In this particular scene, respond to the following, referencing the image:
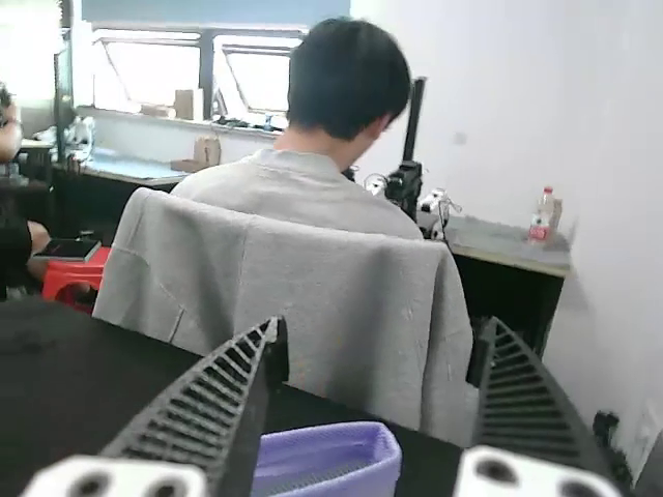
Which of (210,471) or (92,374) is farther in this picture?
(92,374)

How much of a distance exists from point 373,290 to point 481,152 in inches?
60.11

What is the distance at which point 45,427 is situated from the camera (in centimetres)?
47.3

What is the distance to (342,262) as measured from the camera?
58.9cm

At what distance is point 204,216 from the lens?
25.63 inches

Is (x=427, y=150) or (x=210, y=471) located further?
(x=427, y=150)

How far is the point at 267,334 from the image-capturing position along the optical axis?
118 millimetres

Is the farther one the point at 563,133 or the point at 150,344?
the point at 563,133

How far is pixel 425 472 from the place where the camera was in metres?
0.473

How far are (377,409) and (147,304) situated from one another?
0.367 meters

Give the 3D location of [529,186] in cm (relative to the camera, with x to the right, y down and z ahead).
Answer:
(81.5, -22.7, 188.0)

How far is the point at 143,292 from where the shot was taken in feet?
2.294

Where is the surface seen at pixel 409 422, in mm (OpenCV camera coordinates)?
(103, 219, 575)

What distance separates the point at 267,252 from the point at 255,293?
5.9cm

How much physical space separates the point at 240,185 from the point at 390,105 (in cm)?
26.1

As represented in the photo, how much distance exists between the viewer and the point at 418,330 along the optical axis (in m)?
0.579

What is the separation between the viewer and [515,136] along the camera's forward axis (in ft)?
6.138
